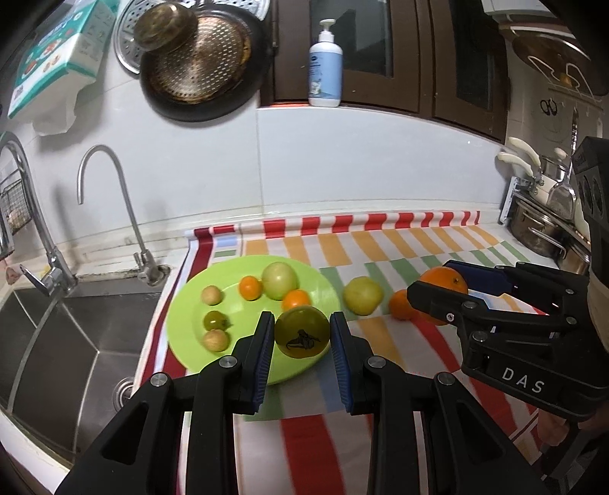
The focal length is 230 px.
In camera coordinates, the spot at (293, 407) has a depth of 0.192 m.
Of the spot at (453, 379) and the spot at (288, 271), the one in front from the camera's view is the spot at (453, 379).
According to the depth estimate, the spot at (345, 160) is 0.412 m from the camera.
